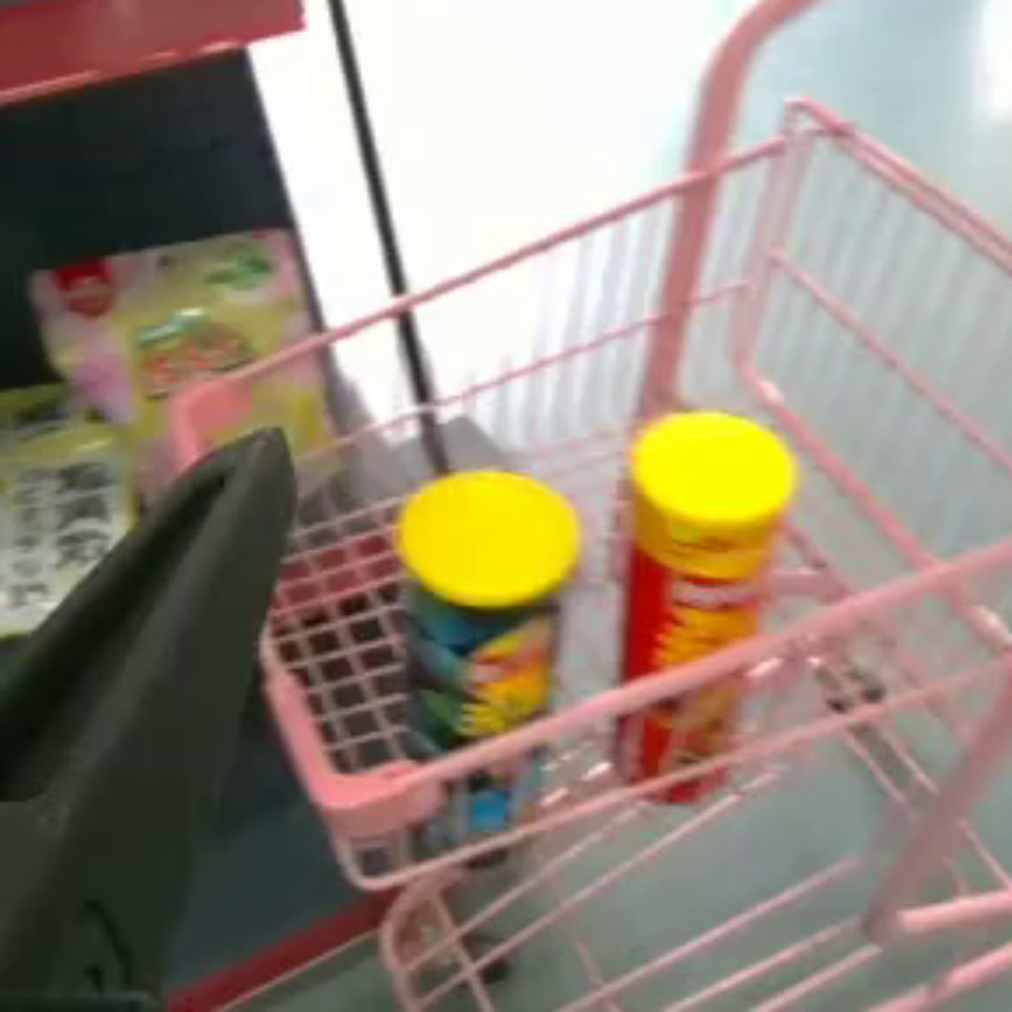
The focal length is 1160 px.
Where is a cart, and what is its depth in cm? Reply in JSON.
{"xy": [681, 992], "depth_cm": 103.2}
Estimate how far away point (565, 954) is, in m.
1.048
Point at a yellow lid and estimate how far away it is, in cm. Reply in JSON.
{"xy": [484, 527], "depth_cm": 43.9}
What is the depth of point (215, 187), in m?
0.884
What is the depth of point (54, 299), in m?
0.734
